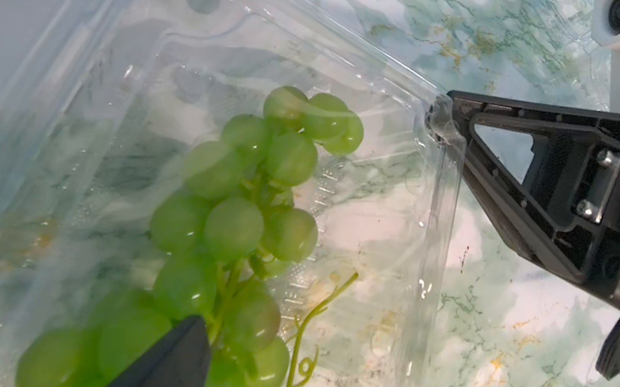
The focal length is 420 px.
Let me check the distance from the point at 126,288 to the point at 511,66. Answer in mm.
They're about 263 mm apart.
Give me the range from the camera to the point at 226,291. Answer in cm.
Depth: 16.3 cm.
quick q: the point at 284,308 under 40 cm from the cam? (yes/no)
Yes
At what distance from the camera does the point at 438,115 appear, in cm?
The camera is 16.9 cm from the point at 438,115.
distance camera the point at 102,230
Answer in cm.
That's 17.1 cm.
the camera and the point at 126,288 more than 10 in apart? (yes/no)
No
